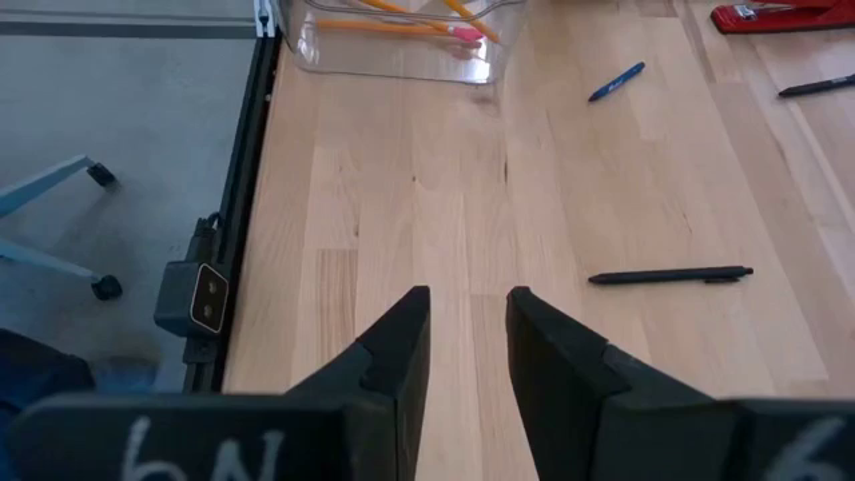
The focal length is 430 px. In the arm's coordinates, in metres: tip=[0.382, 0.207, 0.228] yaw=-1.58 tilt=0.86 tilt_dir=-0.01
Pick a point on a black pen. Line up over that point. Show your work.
Black pen: at (711, 274)
Going straight down, the gripper lands at: (444, 419)
Gap right in the image ≈ 0.233 m
Gap up in the image ≈ 0.118 m
Image right, in the arm's axes = (cos(yaw), sin(yaw)) = (cos(-1.58), sin(-1.58)) = (-0.009, -1.000)
Image up, in the arm's axes = (-sin(yaw), cos(yaw)) = (1.000, -0.009)
Move = gap right * image right + gap up * image up = 0.233 * (-0.009, -1.000) + 0.118 * (1.000, -0.009) = (0.116, -0.234) m
Target = tip + move = (0.382, 0.207) + (0.116, -0.234) = (0.498, -0.027) m
Distance to move = sqrt(0.116^2 + (-0.234)^2) = 0.261 m
Lined up to begin with (within 0.02 m)? 0.261 >= 0.02, so no
